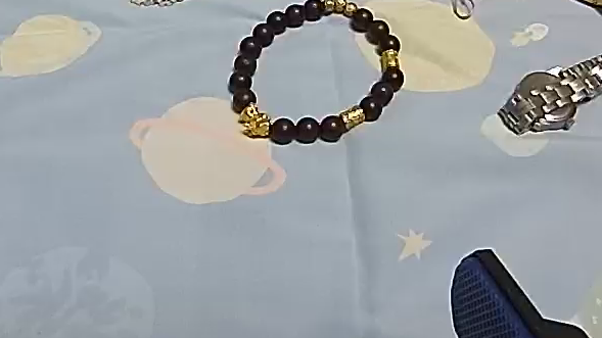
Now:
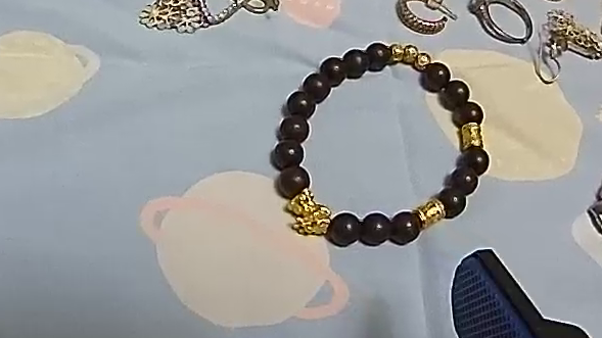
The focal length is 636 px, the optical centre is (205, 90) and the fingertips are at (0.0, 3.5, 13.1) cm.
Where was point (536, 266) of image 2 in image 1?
[444, 155]
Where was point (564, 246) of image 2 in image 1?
[472, 138]
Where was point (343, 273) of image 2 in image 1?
[282, 162]
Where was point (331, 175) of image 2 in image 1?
[275, 94]
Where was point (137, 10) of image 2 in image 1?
out of view
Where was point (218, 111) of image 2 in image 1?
[189, 57]
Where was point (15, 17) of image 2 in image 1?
[36, 6]
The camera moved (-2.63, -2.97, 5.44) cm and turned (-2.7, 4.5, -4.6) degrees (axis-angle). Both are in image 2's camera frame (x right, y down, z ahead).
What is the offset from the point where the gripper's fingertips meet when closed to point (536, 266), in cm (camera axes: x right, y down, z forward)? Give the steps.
Match in image 1: (444, 155)
Lens distortion: too large to triangulate
Estimated depth ≈ 14.8 cm
Right of the camera ≈ 8.8 cm
Down from the camera ≈ 4.7 cm
Offset = (right, down, depth) - fingertips = (8.8, 4.7, 14.8) - (0.0, 3.5, 13.1) = (8.8, 1.2, 1.7) cm
Between the fingers? no
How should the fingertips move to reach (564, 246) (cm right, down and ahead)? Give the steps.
Match in image 1: (472, 138)
Lens distortion: too large to triangulate
Estimated depth ≈ 15.1 cm
Right of the camera ≈ 9.9 cm
Down from the camera ≈ 4.3 cm
Offset = (right, down, depth) - fingertips = (9.9, 4.3, 15.1) - (0.0, 3.5, 13.1) = (9.9, 0.8, 2.0) cm
Between the fingers? no
